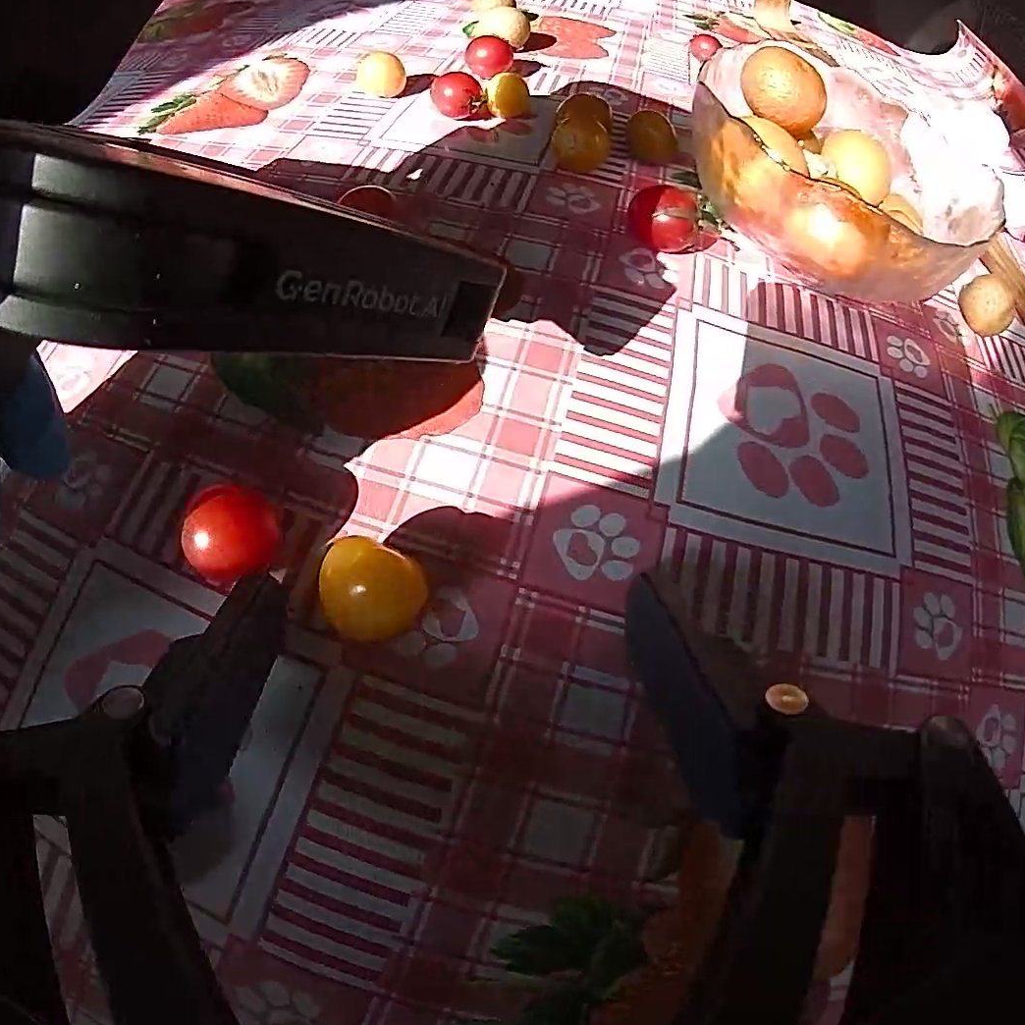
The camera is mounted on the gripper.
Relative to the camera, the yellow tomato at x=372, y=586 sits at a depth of 11 cm.
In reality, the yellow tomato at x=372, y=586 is 2 cm wide.
